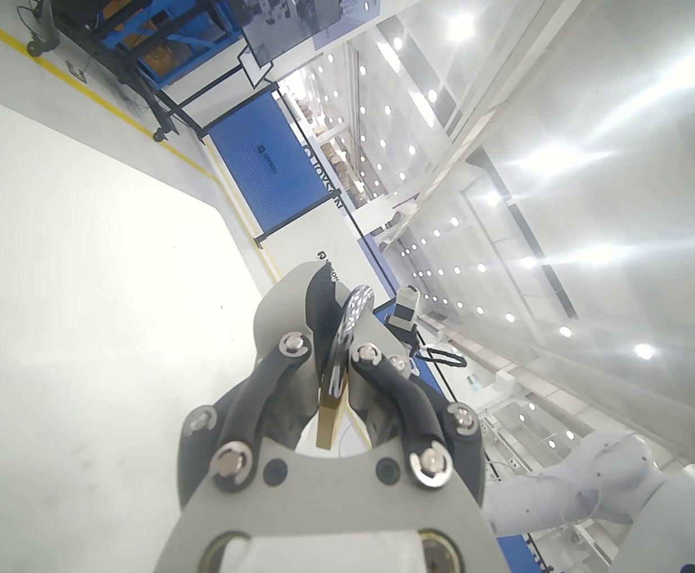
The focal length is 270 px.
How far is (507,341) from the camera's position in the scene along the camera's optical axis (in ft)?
20.214

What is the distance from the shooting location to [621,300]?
130.85 inches

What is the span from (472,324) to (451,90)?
16.899ft

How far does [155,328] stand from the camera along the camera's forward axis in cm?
32.1

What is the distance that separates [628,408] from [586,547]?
93.69 inches

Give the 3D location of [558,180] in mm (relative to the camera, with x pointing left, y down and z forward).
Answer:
(-2620, -1315, 3274)

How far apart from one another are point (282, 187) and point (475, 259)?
4.375m

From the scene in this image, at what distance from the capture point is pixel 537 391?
17.038ft

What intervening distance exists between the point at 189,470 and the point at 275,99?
3.924 m

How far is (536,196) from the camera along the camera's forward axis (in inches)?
144.01

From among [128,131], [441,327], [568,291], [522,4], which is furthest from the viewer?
[441,327]

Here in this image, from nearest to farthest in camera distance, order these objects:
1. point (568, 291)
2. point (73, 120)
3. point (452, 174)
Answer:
point (73, 120)
point (568, 291)
point (452, 174)

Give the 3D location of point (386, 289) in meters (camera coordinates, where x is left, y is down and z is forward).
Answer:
(-0.469, 0.040, 3.276)

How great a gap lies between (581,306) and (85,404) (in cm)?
528.9

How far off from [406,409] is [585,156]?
4.047 meters

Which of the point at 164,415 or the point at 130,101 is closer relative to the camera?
the point at 164,415

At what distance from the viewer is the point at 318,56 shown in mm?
2994

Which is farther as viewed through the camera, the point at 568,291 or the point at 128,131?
the point at 568,291

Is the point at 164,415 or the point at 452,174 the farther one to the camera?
the point at 452,174

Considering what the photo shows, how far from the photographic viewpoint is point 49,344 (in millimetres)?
200

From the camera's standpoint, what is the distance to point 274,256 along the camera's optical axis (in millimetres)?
3274

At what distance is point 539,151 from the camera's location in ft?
10.750

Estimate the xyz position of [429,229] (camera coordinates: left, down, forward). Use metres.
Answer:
(-2.026, -1.411, 6.721)
